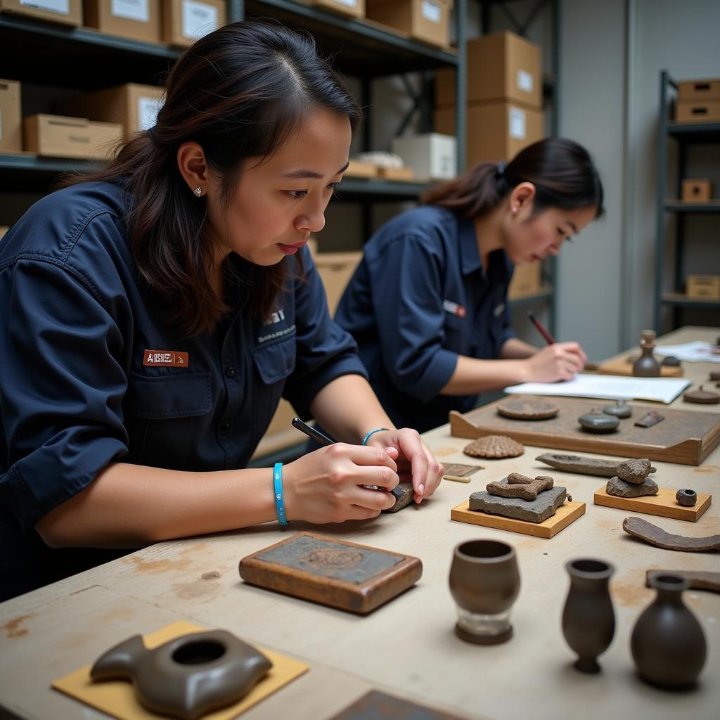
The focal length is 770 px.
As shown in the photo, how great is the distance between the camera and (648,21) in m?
4.70

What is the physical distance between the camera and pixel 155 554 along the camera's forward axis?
1.01 meters

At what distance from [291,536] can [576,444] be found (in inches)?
26.3

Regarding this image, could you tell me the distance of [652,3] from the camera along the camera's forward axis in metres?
4.67

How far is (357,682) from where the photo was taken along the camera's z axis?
70cm

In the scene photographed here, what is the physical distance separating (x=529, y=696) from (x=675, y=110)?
4.42 meters

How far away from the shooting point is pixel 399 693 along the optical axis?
68 centimetres

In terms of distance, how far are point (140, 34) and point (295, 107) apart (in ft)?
4.70

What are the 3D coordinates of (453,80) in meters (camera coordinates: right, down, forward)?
(0.50, -1.50, 4.14)

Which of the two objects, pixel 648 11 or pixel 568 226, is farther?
pixel 648 11

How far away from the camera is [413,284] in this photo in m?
2.05

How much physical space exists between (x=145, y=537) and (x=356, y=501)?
29cm

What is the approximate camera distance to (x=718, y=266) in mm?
4730

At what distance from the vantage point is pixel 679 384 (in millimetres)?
2018

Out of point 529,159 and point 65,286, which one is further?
point 529,159

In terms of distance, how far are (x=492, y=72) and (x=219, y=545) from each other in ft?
12.0

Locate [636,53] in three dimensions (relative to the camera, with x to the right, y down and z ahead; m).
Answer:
(1.70, -1.88, 4.74)

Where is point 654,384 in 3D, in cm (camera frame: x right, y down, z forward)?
(77, 7, 202)

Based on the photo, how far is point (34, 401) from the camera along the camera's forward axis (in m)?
1.00

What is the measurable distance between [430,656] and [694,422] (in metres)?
1.05

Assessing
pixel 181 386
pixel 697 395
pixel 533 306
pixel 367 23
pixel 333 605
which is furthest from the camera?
pixel 533 306

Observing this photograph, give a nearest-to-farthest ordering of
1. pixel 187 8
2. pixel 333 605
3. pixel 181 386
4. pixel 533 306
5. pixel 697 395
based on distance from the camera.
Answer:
pixel 333 605 → pixel 181 386 → pixel 697 395 → pixel 187 8 → pixel 533 306
